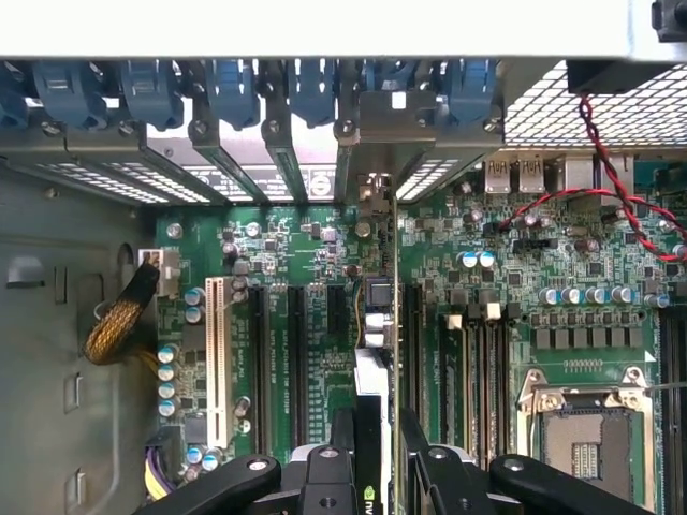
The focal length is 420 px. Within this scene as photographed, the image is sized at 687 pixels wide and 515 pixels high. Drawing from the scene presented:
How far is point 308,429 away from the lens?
0.740 feet

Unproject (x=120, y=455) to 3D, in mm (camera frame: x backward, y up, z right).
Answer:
(-198, -91, -105)

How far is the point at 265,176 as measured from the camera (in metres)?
0.166

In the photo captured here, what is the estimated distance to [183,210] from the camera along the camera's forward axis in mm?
226

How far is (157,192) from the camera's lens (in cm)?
18.5

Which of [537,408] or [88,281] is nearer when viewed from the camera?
[88,281]

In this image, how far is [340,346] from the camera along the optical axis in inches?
8.95

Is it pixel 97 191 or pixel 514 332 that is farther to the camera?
pixel 514 332

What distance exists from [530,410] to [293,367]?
5.15 inches

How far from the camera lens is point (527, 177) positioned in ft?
0.707

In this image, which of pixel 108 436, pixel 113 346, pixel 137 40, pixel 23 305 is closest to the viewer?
pixel 137 40

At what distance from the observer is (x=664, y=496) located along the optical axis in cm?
23.1

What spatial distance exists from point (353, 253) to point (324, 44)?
0.157 metres

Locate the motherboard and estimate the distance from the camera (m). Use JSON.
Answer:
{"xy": [311, 279], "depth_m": 0.228}

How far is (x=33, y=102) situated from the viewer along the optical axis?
11.2cm

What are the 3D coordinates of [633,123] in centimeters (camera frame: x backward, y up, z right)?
(-16.4, 5.4, 11.4)

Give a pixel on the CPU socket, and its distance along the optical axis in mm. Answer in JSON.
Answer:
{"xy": [588, 430], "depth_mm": 229}

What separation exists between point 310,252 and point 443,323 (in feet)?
0.267

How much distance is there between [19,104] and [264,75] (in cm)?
6.4
